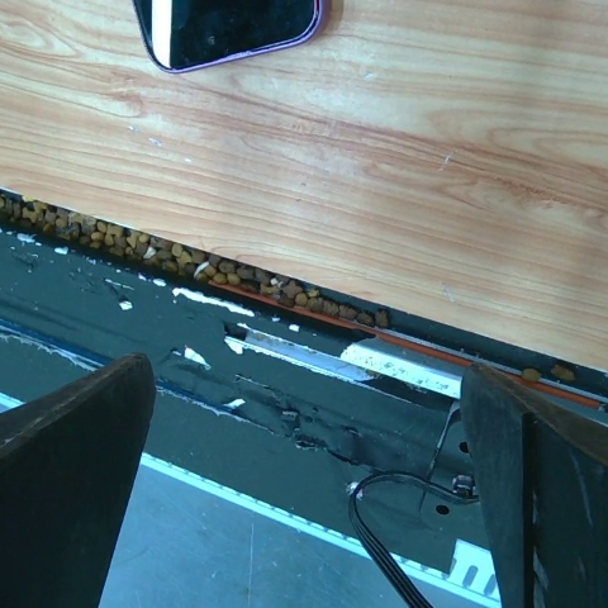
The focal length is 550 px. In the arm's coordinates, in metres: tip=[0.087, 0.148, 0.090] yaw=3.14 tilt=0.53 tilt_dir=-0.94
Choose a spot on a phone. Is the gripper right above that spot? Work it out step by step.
Phone: pixel (199, 32)
Spot straight below the gripper: (378, 263)
Offset right in the picture ≈ -0.063 m
Offset up in the picture ≈ 0.084 m
Picture right, in the arm's axes = (cos(yaw), sin(yaw)) = (cos(3.14), sin(3.14)) = (-1.000, 0.002)
Picture up, in the arm's axes = (-sin(yaw), cos(yaw)) = (-0.002, -1.000)
Move = offset right × picture right + offset up × picture up = -0.063 × (-1.000, 0.002) + 0.084 × (-0.002, -1.000) = (0.063, -0.084) m
Goal = tip + move = (0.087, 0.148) + (0.063, -0.084) = (0.150, 0.064) m
Length of the move = √(0.063² + (-0.084)²) = 0.105 m
Lined up (within 0.02 m)? 0.105 ≥ 0.02, so no
